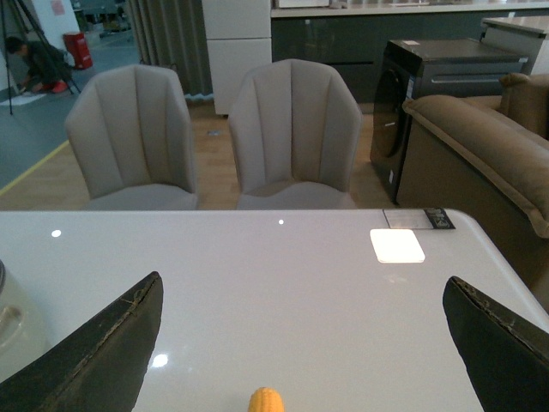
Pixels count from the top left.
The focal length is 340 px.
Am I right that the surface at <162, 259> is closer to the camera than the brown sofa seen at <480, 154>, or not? Yes.
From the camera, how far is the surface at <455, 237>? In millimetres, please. Roughly 690 millimetres.
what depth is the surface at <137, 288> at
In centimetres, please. Roughly 8.9 centimetres.
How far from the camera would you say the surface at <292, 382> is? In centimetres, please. Roughly 43.9 centimetres.
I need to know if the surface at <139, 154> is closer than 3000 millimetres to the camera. Yes.
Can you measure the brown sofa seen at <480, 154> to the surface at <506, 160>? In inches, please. Roughly 4.7 inches.
